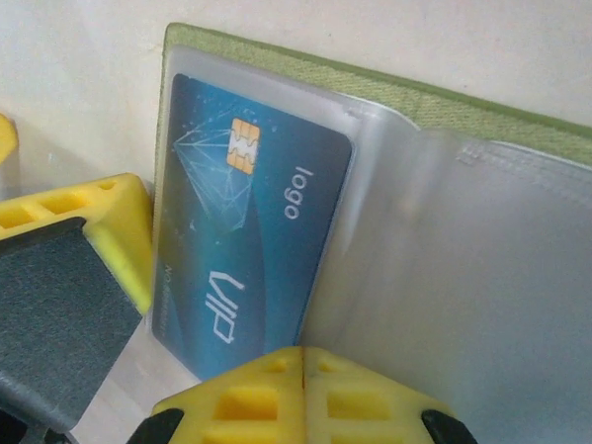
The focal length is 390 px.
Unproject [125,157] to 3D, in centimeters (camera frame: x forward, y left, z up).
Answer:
(13.1, 5.8, 2.2)

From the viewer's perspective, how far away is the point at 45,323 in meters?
0.086

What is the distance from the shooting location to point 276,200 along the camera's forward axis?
0.090m

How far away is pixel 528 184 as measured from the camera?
6.4 cm

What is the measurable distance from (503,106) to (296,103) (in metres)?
0.040

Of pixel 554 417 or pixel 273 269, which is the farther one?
pixel 273 269

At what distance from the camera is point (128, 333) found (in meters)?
0.108

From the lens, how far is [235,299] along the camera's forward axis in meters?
0.103

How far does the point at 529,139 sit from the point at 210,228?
0.245 ft

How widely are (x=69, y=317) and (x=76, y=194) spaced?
0.109ft

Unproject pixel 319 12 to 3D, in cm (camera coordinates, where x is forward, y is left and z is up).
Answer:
(8.2, -0.5, 4.4)

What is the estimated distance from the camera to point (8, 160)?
0.606 feet

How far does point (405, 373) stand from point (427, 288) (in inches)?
0.85

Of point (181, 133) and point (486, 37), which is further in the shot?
point (181, 133)

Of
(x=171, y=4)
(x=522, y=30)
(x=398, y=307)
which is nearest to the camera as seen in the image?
(x=522, y=30)

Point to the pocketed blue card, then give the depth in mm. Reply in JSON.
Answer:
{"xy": [245, 257], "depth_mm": 98}

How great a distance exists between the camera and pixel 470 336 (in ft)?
0.248

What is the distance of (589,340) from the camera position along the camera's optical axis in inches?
2.52
